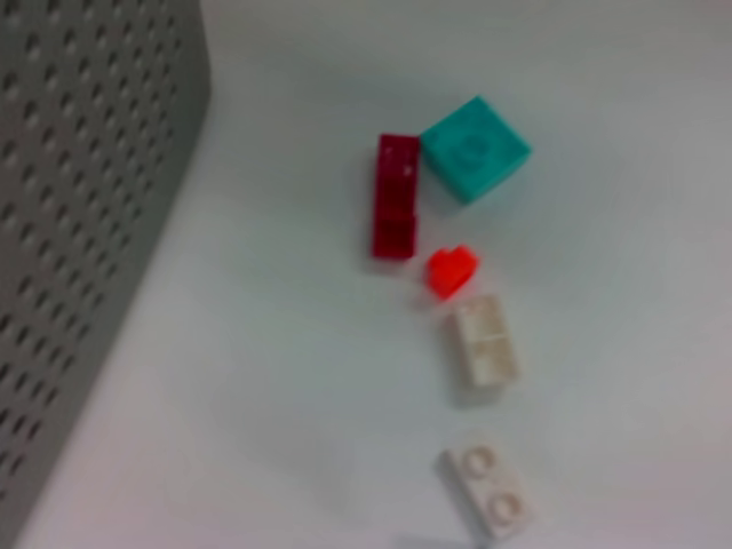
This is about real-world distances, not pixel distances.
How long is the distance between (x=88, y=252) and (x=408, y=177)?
123 mm

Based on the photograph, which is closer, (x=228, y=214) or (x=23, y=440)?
(x=23, y=440)

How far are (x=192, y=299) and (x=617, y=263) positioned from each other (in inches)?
6.29

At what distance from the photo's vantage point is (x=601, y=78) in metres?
0.30

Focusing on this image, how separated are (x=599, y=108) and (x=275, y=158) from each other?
13.7 cm

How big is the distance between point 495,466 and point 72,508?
137mm

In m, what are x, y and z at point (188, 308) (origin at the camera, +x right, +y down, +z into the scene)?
(-0.061, 0.011, 0.251)

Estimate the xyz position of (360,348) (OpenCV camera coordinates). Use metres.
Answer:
(0.001, 0.025, 0.250)

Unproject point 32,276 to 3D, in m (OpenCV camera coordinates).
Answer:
(-0.078, -0.001, 0.169)

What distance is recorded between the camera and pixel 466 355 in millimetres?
242

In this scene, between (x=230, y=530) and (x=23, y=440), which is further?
(x=230, y=530)

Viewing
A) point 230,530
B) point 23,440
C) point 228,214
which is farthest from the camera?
point 228,214

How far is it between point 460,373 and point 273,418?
0.07m

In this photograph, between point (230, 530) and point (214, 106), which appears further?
point (214, 106)

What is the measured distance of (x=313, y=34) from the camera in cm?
29.8

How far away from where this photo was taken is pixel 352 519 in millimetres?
229

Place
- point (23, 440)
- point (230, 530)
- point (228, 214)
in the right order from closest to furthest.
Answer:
point (23, 440)
point (230, 530)
point (228, 214)

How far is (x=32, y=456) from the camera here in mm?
201

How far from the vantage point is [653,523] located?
0.769 ft

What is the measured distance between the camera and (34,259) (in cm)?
16.8

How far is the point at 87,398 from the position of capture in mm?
236

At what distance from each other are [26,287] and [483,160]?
17.0cm

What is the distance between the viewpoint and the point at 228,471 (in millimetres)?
232
